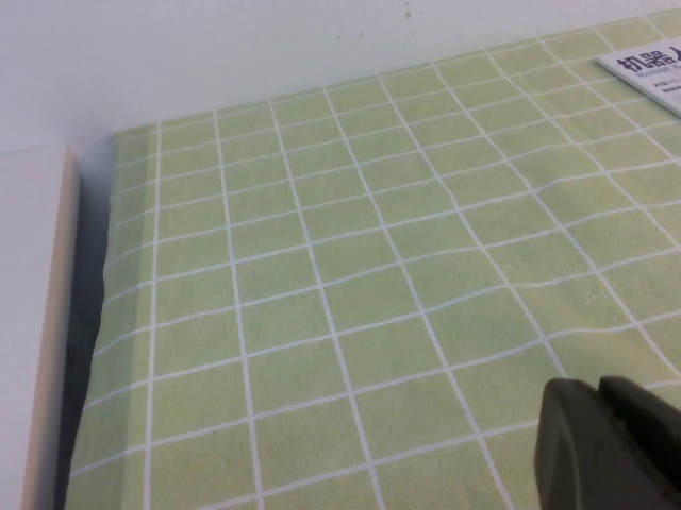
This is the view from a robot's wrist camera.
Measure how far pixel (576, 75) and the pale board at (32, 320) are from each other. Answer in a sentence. Going straight from pixel (576, 75) to the pale board at (32, 320) covers 45.9 cm.
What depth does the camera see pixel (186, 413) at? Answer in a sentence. The depth of pixel (186, 413) is 33.0 cm.
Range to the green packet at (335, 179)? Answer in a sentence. I'd need a view that shows the green packet, and this one doesn't.
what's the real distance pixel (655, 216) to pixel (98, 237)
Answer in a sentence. From pixel (655, 216) to pixel (98, 237) it is 46.7 cm.
